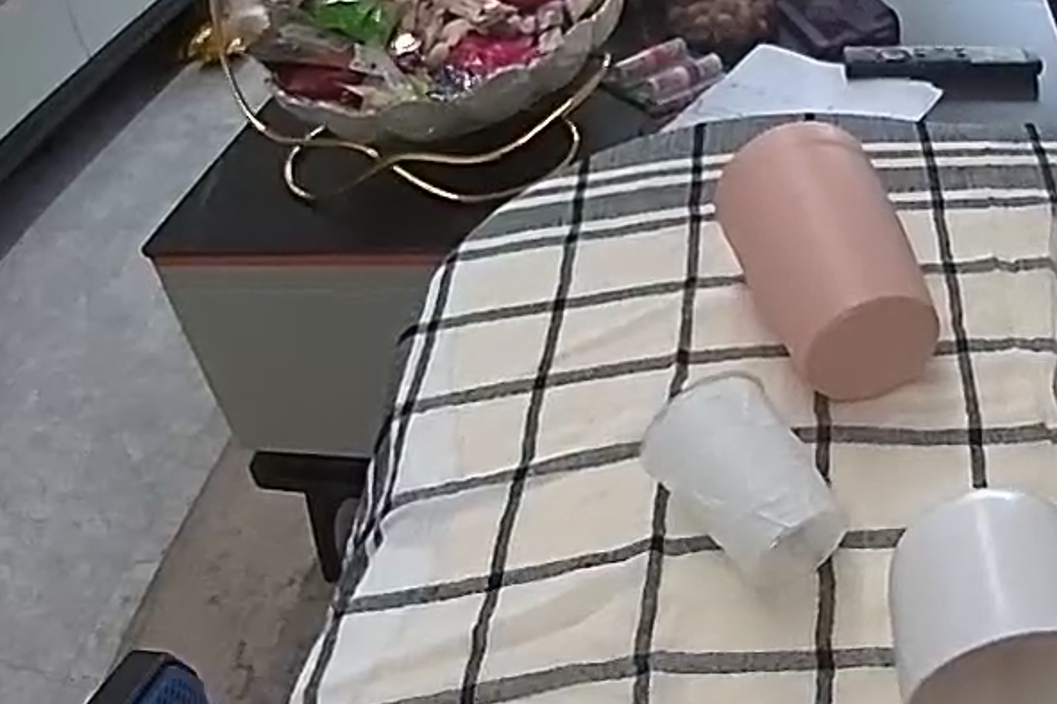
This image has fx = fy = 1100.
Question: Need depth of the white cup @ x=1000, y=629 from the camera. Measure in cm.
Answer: About 28.0 cm from the camera.

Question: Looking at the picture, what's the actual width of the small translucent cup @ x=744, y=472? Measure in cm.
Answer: 4.8 cm

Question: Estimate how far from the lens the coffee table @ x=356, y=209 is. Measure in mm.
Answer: Roughly 762 mm.

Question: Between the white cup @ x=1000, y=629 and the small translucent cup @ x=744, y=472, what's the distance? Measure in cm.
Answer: roughly 11.0 cm

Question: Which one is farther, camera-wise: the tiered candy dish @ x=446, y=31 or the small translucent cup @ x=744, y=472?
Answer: The tiered candy dish sits farther back.

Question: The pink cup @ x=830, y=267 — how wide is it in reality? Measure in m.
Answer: Best guess: 0.068 m.

